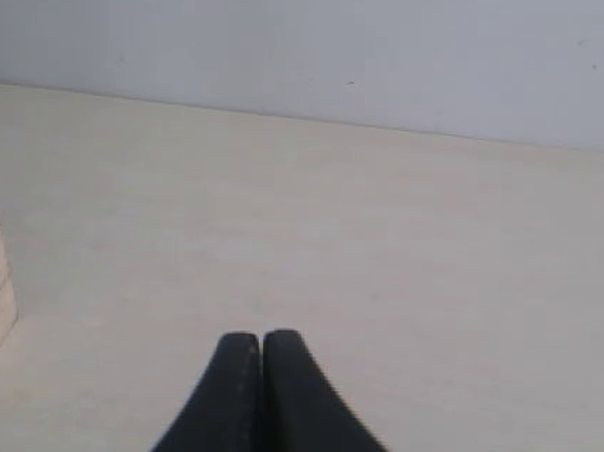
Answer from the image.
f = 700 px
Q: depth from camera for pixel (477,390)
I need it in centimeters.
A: 39.6
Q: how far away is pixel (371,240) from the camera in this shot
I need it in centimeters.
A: 51.9
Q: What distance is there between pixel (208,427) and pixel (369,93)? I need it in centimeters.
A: 61.8
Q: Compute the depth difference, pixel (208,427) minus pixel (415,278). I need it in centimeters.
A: -39.5
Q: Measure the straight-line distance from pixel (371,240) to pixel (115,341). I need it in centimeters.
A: 20.2
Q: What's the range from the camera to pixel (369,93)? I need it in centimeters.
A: 68.0
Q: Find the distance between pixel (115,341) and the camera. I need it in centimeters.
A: 41.2
